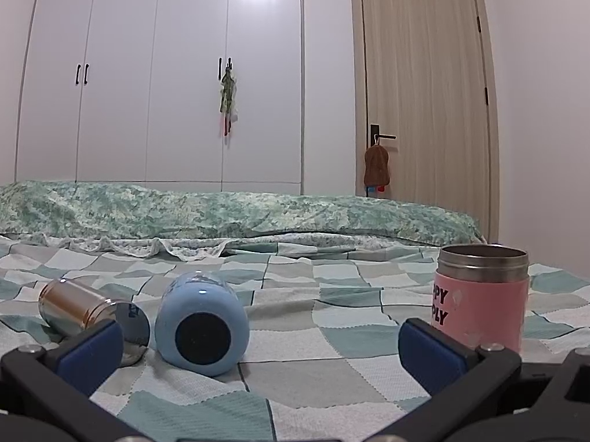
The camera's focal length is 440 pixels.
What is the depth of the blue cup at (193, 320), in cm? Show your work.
Actual span ≈ 7.9 cm
Endpoints: (159, 310), (248, 336)
Apparent span = √((248 - 159)² + (336 - 310)²) = 93 px
Distance = focal length · actual span / apparent span = 440 · 7.9 / 93 = 37.4 cm
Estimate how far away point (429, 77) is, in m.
2.398
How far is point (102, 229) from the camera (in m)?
1.199
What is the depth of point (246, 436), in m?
0.244
